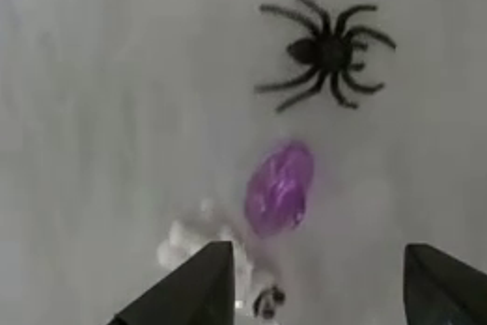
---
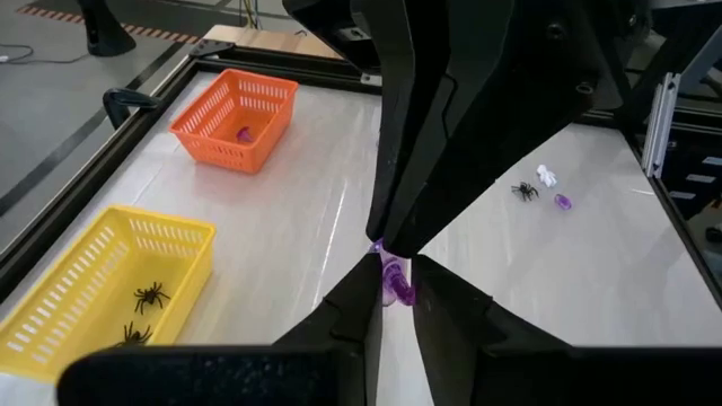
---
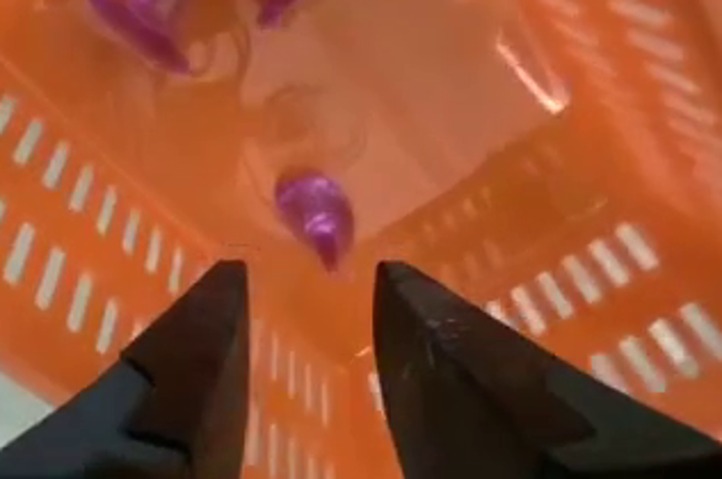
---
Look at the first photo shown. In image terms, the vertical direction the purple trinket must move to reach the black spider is up.
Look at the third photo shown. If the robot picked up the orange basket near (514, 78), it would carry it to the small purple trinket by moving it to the left in the frame.
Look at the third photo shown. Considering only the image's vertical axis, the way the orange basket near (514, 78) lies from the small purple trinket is up.
